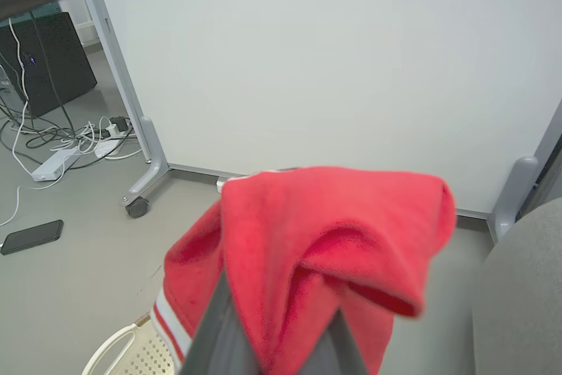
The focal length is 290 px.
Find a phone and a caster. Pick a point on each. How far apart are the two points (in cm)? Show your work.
Phone: at (40, 234), depth ≈ 82.6 cm
Caster: at (138, 208), depth ≈ 84.4 cm
Difference in the image plane ≈ 29.6 cm
Depth difference = 84.4 − 82.6 = 1.8 cm
Total distance = √(difference in the image plane² + depth difference²) = √(29.6² + 1.8²) = 29.7 cm
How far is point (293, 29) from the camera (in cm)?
56.2
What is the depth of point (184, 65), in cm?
69.6
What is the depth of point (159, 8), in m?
0.630
